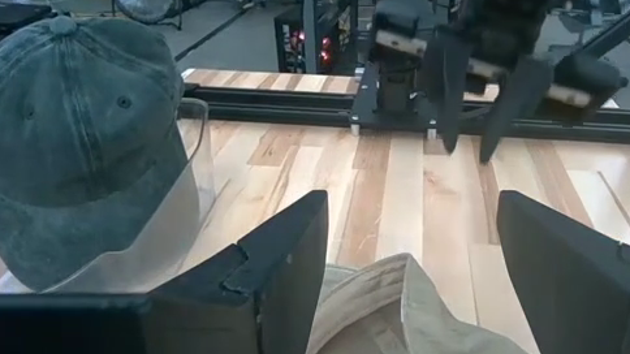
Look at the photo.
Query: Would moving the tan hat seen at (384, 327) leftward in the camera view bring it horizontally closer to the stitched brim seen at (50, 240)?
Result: Yes.
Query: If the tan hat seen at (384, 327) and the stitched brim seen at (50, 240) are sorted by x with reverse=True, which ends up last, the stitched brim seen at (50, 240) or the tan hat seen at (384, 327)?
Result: The stitched brim.
